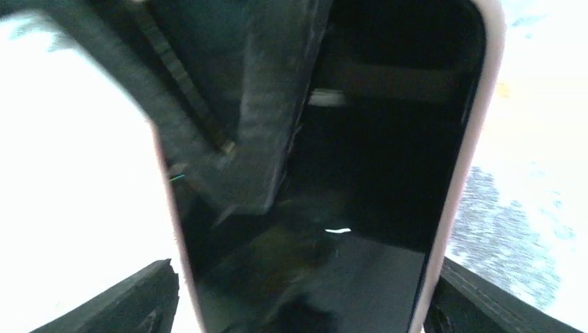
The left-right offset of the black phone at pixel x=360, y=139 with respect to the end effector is 0.015 m right.
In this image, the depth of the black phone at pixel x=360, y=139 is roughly 0.076 m.
